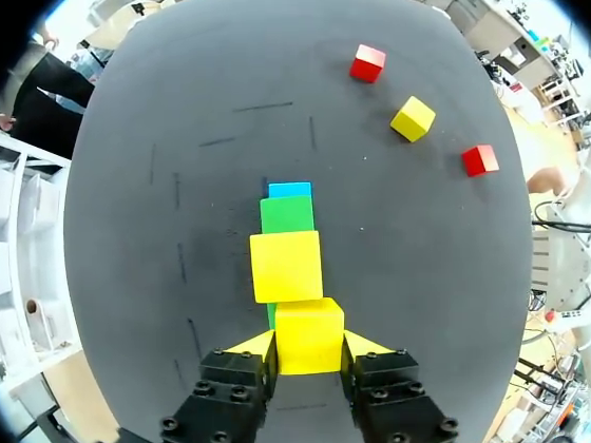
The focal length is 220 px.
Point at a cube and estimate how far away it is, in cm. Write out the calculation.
Position in the image: (309, 333)
Edge pixels: (275, 340), (344, 334)
Size in pixels = √((344 − 275)² + (340 − 334)²) = 69 px
Real size ≈ 3.1 cm
Depth = focal length × real size ÷ size in pixels = 220 × 3.1 ÷ 69 = 9.9 cm
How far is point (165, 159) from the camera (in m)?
0.174
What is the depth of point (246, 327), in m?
0.183
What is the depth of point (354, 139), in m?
0.187
